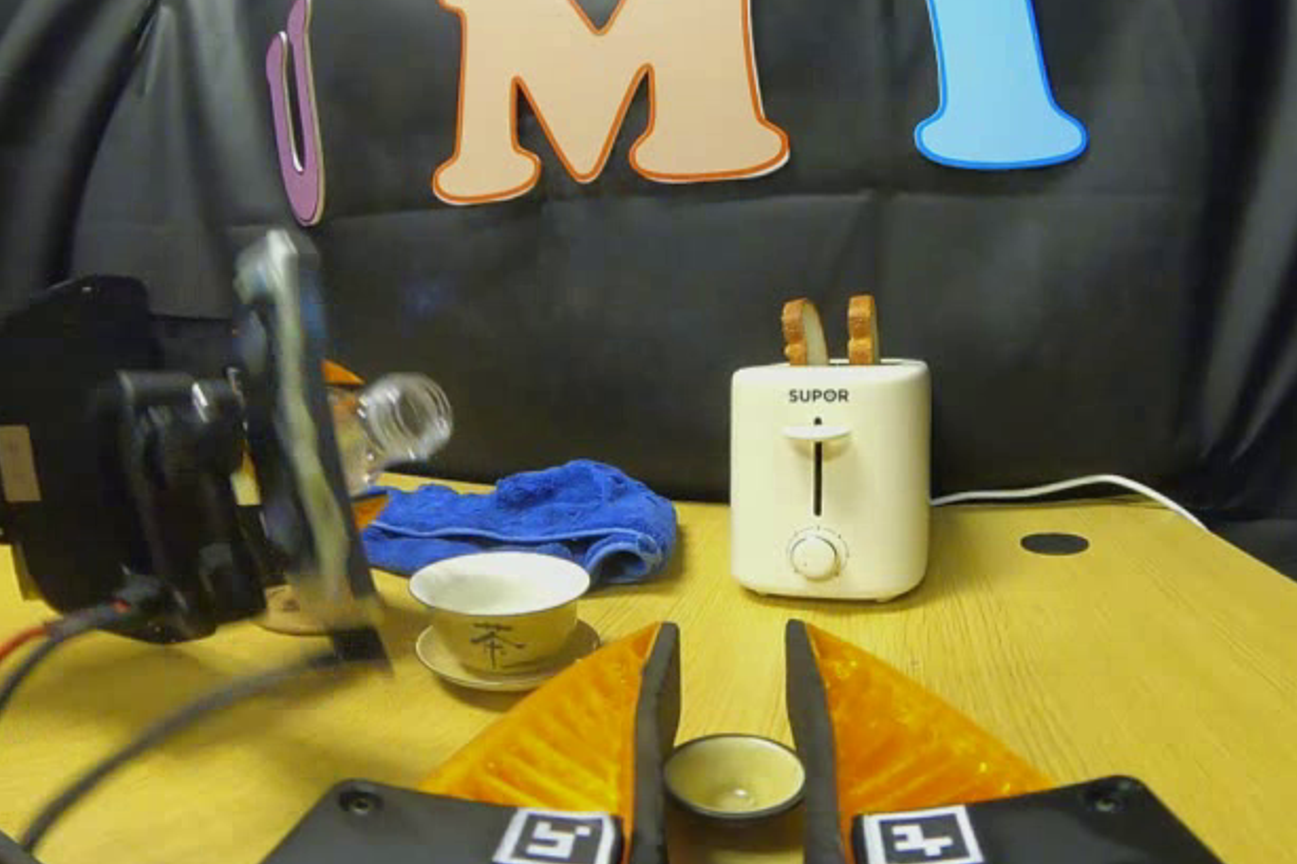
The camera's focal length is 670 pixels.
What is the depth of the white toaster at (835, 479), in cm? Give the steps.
True size ≈ 12.6 cm
Opposite edges: (729, 479), (928, 479)
Apparent size = 928 − 729 = 199 px
Distance = focal length × true size / apparent size = 670 × 12.6 / 199 = 42.4 cm
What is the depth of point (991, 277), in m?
0.580
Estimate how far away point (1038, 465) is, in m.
0.593
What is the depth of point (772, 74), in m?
0.606
